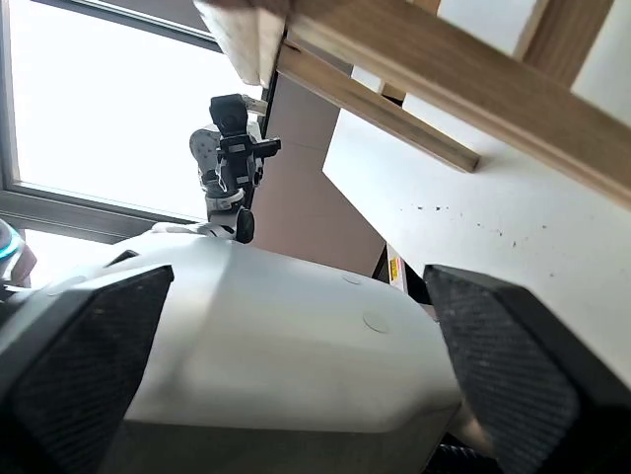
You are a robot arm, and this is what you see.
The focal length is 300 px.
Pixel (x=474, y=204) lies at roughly 29.3 centimeters from the camera.
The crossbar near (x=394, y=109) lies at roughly 27.9 centimeters from the camera.
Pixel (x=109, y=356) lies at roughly 6.7 centimeters from the camera.
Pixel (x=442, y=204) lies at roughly 34.4 centimeters from the camera.
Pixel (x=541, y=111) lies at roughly 11.0 centimeters from the camera.
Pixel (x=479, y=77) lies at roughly 10.9 centimeters from the camera.
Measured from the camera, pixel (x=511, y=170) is 25.8 centimeters away.
